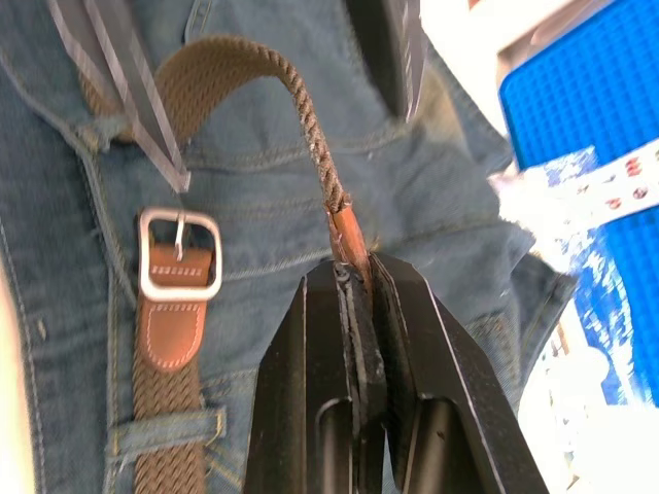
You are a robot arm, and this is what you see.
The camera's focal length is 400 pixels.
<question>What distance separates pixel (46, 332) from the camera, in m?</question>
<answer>0.150</answer>
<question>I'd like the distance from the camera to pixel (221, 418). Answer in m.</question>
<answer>0.172</answer>
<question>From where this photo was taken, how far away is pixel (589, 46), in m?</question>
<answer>0.401</answer>
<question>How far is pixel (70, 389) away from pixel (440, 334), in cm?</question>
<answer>14.9</answer>
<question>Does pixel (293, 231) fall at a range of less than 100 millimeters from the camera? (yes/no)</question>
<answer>no</answer>
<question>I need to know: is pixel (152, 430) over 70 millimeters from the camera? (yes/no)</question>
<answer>yes</answer>
